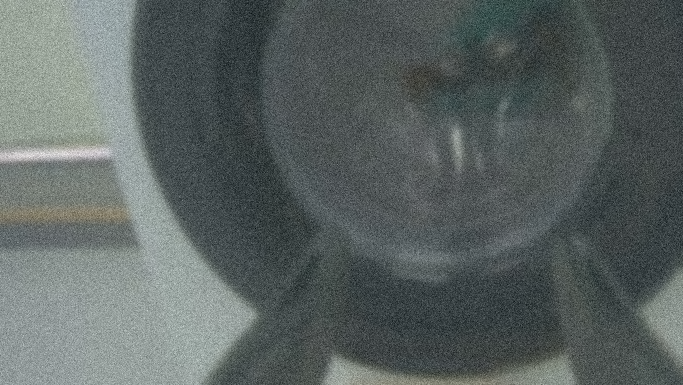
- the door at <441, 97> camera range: 0.466 meters.
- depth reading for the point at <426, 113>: 0.478 meters.
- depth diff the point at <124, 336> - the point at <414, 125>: 0.579 meters.
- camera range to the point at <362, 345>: 0.499 meters.
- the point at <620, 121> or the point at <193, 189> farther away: The point at <193, 189>.
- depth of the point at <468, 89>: 0.456 meters.
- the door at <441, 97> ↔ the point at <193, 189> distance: 0.230 meters.
